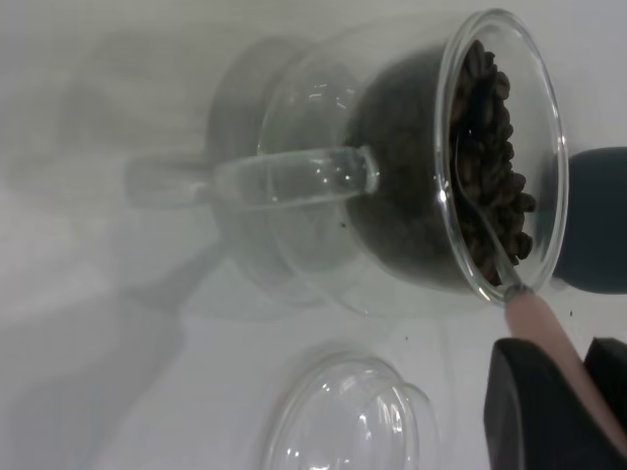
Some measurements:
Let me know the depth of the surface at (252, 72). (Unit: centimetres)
22 cm
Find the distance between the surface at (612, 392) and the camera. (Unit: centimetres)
12 cm
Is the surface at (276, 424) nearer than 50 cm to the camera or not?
Yes
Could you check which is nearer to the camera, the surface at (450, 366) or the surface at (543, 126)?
The surface at (543, 126)
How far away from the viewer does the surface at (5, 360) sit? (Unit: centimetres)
16 cm
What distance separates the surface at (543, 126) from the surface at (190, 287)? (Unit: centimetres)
13 cm
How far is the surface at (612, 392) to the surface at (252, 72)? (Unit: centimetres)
16 cm
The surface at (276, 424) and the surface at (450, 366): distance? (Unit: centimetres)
12 cm
